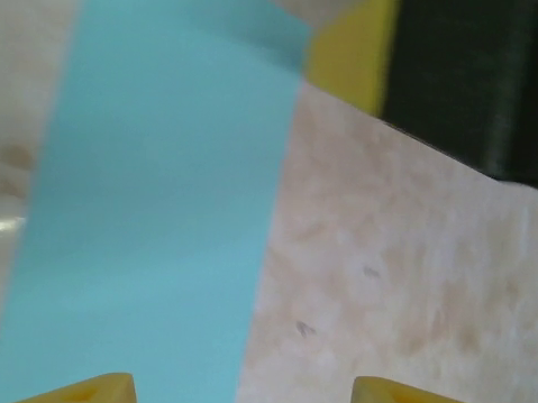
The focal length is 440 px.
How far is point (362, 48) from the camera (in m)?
0.111
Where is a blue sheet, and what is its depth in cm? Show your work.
Location: (139, 258)
Edges: (37, 174), (266, 231)
Span in pixels = √((266 − 37)² + (231 − 174)²) = 236 px
Actual span ≈ 9.5 cm
Distance from the camera = focal length × actual span ÷ span in pixels = 440 × 9.5 ÷ 236 = 17.7 cm
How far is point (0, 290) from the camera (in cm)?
13.7
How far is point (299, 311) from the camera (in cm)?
21.0
